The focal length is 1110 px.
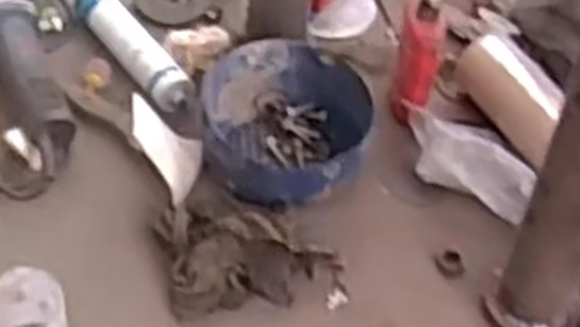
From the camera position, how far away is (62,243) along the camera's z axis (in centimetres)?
119.7

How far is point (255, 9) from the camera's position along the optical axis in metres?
1.31

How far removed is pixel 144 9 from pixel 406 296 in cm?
54.2

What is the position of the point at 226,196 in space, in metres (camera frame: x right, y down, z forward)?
(-0.071, 0.037, 1.233)

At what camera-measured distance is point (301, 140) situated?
1.31 metres

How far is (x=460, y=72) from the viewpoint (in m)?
1.40

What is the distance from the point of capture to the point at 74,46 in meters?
1.40

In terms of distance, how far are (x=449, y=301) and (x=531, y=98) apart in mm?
277

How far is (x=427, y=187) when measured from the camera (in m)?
1.28

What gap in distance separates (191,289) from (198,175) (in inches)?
6.12

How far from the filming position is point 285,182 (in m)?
1.19

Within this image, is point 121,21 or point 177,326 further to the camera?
point 121,21

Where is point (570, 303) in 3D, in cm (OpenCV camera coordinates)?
(29.2, 14.5, 116.1)

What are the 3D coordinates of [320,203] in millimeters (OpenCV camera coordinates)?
(33, 44, 1209)

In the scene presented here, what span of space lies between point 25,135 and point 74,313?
8.77 inches

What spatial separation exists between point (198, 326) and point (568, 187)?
0.40m

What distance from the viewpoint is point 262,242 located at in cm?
116.0

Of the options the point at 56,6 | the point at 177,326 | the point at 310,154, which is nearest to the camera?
the point at 177,326

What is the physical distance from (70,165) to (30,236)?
0.337 feet

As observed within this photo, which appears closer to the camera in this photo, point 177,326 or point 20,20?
point 177,326

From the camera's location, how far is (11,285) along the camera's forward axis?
3.544ft

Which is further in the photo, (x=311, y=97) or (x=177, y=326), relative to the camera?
(x=311, y=97)

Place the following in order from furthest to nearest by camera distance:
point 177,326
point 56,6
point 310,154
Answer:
point 56,6, point 310,154, point 177,326
